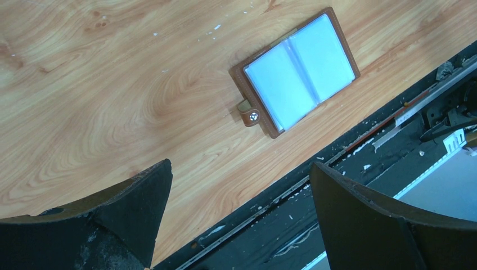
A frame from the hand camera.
(1) What's the minimum gripper opening that fits around the card holder at pixel 304,67 (inches)?
Solution: 3.9
(2) How far into the scene is the card holder at pixel 304,67, counting from the camera (inches)?
Solution: 12.2
